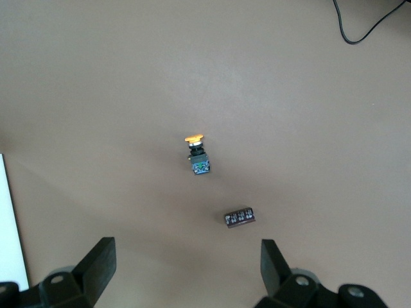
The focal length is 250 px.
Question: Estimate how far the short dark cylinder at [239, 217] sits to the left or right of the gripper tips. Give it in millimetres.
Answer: Right: 83 millimeters

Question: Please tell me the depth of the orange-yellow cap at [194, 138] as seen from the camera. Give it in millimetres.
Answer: 509 millimeters

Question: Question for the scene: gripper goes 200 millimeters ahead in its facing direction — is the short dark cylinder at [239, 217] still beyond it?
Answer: Yes

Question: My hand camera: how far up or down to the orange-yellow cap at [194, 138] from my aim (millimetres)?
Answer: Up: 52 millimeters

